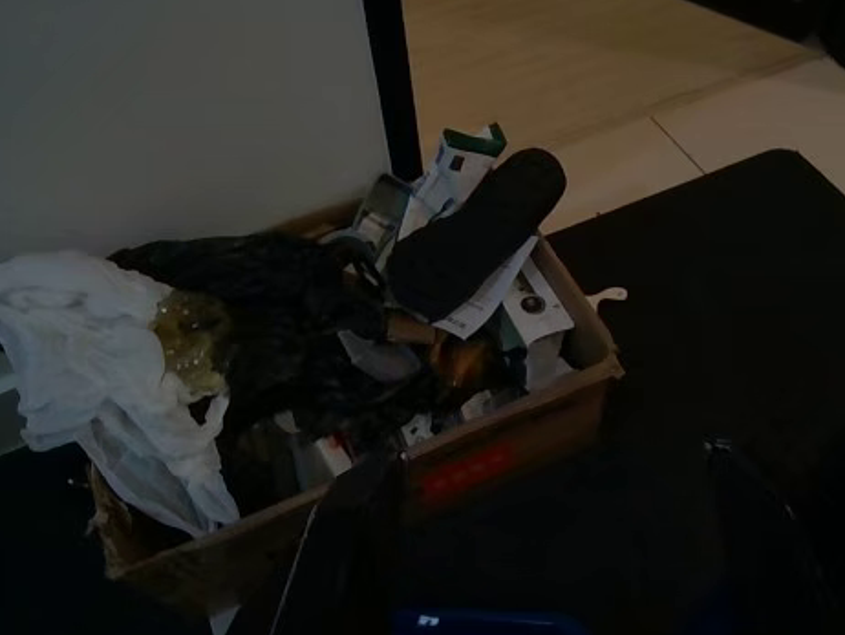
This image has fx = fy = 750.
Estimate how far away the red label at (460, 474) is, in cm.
66.8
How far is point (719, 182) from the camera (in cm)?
103.1
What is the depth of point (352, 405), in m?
0.618
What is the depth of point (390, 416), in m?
0.667
